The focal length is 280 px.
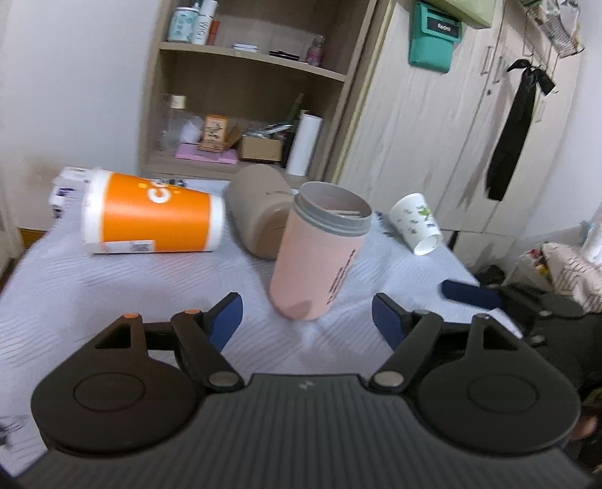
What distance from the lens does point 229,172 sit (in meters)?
0.709

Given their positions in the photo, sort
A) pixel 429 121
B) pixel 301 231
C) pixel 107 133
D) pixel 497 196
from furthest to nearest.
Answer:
pixel 107 133 > pixel 497 196 > pixel 429 121 > pixel 301 231

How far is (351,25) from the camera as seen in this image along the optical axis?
1.979ft

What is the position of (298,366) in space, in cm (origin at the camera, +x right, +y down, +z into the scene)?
(-0.6, 10.5, 20.1)

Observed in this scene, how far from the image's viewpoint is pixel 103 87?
0.724 metres

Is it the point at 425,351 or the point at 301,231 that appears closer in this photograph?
the point at 425,351

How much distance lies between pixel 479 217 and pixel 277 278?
40.88 inches

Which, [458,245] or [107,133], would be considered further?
[458,245]

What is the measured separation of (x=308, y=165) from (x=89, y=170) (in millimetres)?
728

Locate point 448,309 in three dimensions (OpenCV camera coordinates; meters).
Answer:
(0.181, 0.098, 0.311)

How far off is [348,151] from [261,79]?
419mm

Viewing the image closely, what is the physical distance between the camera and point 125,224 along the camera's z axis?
211 millimetres

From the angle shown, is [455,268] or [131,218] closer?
[131,218]

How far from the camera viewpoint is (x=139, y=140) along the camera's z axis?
1.915 feet

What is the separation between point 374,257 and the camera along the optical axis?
1.213 feet

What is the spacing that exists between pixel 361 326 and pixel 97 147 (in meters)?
1.133

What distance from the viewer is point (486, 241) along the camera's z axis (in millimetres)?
1112

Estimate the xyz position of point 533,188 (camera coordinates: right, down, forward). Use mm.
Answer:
(1115, -214, 1015)

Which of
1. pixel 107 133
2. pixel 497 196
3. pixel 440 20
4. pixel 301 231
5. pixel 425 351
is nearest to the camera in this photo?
pixel 425 351

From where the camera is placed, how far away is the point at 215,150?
74.3 cm

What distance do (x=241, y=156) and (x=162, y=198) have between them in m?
0.584

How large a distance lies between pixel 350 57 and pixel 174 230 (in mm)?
631

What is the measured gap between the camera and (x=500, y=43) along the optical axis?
561mm
